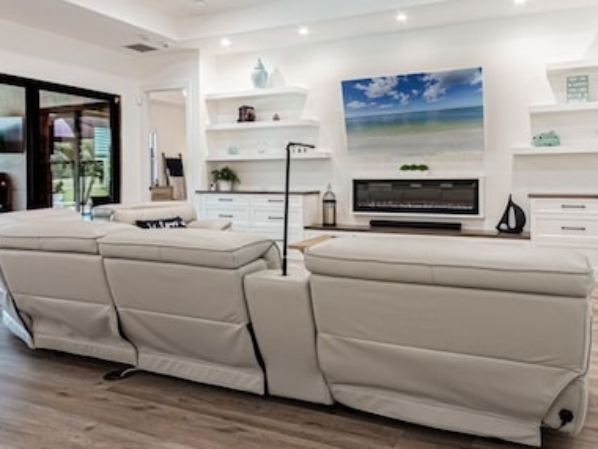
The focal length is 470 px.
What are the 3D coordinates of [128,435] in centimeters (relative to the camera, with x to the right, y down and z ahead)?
(-71, 88, 219)

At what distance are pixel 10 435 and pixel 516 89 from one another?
523 cm

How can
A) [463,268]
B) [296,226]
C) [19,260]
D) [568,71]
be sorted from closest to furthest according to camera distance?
[463,268] → [19,260] → [568,71] → [296,226]

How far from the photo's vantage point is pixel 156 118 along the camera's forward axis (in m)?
10.2

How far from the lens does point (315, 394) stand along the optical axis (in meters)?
2.26

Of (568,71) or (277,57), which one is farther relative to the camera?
(277,57)

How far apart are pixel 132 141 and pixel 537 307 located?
6934mm

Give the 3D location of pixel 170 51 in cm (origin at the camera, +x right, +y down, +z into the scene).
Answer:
(-184, -255, 697)

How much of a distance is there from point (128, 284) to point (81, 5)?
13.4 feet

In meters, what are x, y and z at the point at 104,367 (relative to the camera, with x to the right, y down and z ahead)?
(-1.10, 0.81, 2.96)

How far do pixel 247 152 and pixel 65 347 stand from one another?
14.1ft

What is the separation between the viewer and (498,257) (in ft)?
5.33

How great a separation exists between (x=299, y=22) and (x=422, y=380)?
4.71 m

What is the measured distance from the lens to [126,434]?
2.21 m

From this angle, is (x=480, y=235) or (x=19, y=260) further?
(x=480, y=235)

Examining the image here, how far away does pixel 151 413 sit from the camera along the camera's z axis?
2.37 meters

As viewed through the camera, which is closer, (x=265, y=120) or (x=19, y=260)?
(x=19, y=260)

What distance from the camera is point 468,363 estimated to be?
1749mm

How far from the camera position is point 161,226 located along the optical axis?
441 cm

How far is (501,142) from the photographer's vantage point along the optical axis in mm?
5159

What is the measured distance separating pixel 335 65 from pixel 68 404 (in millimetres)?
4940

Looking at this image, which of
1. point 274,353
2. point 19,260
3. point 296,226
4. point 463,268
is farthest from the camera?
point 296,226

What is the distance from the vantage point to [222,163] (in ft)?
23.5
